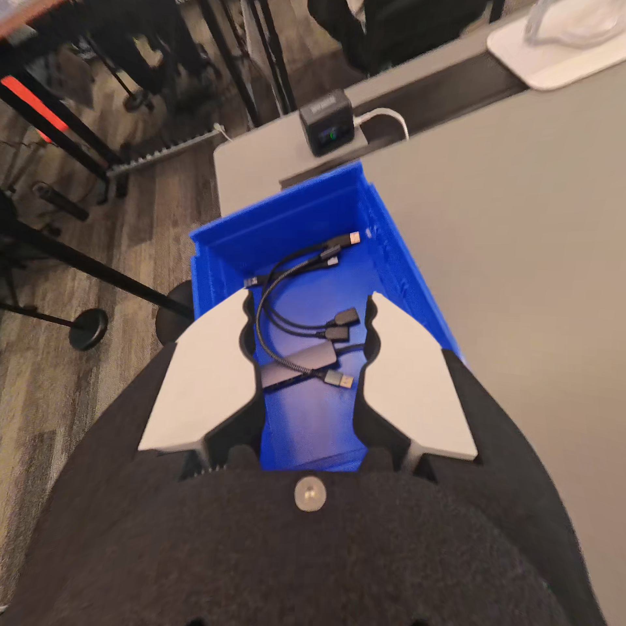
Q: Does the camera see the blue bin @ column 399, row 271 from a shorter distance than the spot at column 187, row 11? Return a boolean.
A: true
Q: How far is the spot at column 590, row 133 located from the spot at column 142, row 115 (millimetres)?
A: It comes to 2900mm.
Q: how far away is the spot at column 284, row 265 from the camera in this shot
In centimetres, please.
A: I'd estimate 38.1cm.
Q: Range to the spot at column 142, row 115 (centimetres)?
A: That's 216.5cm.
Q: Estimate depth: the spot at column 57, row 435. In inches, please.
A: About 51.3in from the camera.
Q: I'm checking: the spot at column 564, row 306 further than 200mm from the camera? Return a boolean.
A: true
